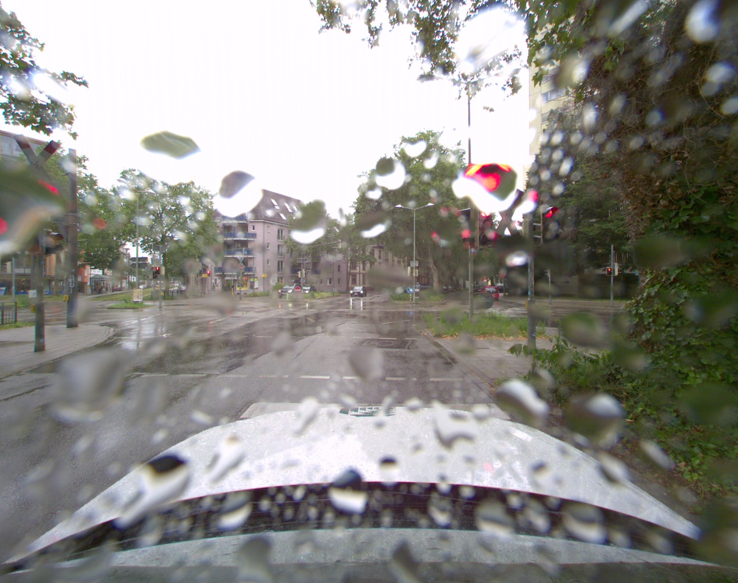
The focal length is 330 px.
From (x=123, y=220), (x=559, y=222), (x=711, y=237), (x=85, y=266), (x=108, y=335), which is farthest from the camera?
(x=123, y=220)

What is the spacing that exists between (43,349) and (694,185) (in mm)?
35513

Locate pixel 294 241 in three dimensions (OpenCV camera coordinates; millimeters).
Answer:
(-12228, -8061, 53057)

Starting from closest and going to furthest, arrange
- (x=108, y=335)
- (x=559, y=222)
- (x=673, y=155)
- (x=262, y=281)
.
(x=673, y=155)
(x=559, y=222)
(x=108, y=335)
(x=262, y=281)

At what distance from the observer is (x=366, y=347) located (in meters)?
7.69

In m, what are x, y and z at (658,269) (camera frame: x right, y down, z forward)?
(31.93, -2.43, 36.94)

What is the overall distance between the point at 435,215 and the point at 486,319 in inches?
1001

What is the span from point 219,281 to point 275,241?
1123 cm

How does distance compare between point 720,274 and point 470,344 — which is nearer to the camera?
point 470,344

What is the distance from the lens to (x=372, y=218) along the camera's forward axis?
34.2m

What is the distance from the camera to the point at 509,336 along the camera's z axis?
9.19 meters

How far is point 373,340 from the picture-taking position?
8.67 meters

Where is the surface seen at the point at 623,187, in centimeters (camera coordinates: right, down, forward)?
(266, -108, 348)

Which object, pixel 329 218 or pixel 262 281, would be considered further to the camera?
pixel 329 218

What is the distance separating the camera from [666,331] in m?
3.11

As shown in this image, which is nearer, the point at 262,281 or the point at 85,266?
the point at 85,266

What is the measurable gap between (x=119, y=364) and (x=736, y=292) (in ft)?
110

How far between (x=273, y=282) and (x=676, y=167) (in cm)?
5537

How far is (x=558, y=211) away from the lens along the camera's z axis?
6.84m

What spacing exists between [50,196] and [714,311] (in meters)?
34.6

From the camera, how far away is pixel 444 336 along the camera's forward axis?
9.28 meters

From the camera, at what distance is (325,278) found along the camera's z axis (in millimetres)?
66641

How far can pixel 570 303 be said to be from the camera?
265 inches
